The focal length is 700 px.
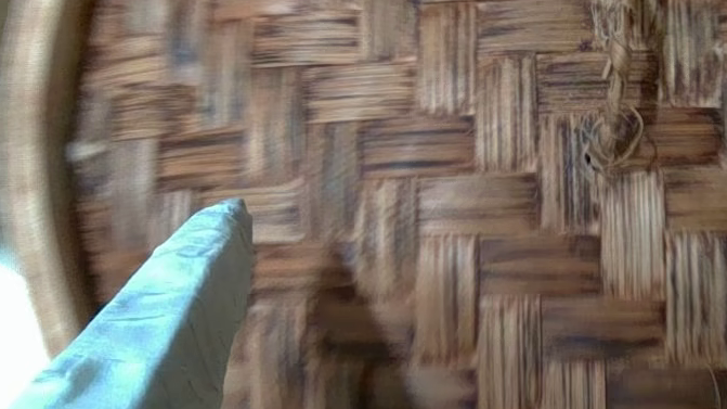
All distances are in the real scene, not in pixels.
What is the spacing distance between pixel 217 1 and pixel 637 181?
0.388 ft

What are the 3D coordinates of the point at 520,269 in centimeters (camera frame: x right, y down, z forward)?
(3.7, 1.5, 16.0)

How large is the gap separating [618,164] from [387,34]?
0.066m

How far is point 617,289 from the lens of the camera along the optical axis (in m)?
0.154

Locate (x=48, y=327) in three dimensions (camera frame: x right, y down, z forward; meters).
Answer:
(-0.075, 0.030, 0.179)

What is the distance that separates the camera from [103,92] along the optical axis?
198mm

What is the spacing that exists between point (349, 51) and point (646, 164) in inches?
3.09

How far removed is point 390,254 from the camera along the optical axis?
17.0 cm

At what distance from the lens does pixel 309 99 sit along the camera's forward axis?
182 millimetres

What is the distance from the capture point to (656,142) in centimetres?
15.6

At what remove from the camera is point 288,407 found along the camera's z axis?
17.1 cm

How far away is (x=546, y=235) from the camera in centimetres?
16.0

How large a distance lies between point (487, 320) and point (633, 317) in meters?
0.034

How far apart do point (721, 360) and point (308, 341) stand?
0.316ft

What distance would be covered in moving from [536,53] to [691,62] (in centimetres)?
3.7

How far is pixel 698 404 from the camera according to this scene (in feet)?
0.476

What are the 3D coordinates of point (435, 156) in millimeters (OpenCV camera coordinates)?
(18, -12, 170)

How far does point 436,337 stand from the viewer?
0.537 ft
